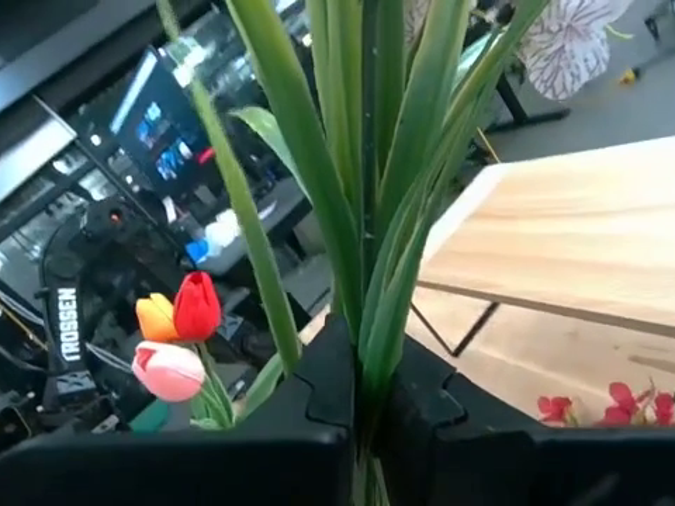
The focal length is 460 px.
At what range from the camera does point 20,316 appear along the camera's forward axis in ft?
9.724

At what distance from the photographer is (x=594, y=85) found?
9.867 feet

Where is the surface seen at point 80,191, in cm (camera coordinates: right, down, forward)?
(-186.4, -44.4, 321.6)

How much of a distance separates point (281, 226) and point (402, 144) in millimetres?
1151

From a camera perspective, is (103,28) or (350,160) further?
(103,28)

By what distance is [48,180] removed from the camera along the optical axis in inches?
122.07

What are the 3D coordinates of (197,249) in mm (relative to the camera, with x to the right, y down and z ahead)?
(-441, -11, 1418)

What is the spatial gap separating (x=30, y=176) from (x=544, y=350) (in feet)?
11.450

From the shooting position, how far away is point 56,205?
10.292 ft

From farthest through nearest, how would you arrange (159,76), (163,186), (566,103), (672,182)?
1. (566,103)
2. (163,186)
3. (159,76)
4. (672,182)

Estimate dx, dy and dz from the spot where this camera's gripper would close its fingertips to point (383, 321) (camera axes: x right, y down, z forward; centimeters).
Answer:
(0.2, -0.6, -2.3)

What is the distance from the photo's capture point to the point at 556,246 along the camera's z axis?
1.252 feet

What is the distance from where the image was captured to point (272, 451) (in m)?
0.035

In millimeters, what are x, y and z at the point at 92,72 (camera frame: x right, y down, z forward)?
(-1734, -1277, 3125)

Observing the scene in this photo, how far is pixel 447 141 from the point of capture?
0.278ft

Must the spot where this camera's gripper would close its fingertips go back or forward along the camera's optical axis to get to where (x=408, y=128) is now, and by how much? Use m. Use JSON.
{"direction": "back", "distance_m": 0.026}

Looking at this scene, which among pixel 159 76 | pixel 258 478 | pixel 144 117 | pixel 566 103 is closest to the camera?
pixel 258 478

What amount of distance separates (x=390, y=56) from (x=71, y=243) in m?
0.597

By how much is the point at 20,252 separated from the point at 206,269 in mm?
2480

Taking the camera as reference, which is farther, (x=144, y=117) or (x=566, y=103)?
(x=566, y=103)

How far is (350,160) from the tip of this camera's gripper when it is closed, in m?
0.043

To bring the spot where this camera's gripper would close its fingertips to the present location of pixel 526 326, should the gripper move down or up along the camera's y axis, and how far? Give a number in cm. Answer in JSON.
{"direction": "down", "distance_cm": 6.9}

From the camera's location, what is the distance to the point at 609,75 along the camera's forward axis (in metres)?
2.954

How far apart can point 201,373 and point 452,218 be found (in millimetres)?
363

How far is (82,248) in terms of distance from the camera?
571mm

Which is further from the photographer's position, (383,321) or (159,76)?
(159,76)

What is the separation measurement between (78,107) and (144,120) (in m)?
2.339
